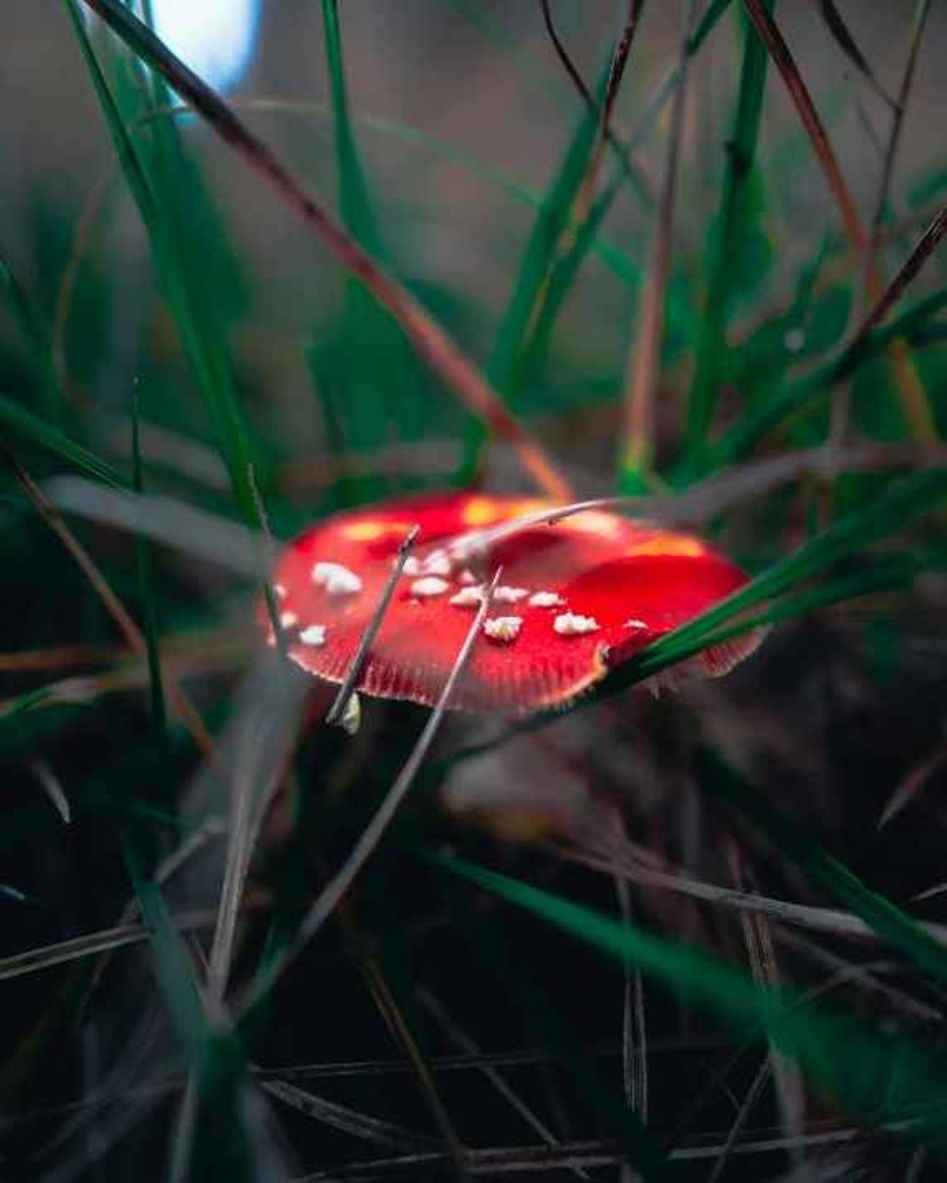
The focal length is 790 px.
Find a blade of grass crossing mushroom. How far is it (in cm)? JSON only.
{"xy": [370, 829], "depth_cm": 12.7}
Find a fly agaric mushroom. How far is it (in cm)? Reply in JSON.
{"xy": [527, 616], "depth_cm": 13.7}
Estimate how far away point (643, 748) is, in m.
0.183
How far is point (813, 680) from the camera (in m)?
0.195
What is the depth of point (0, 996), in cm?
13.5
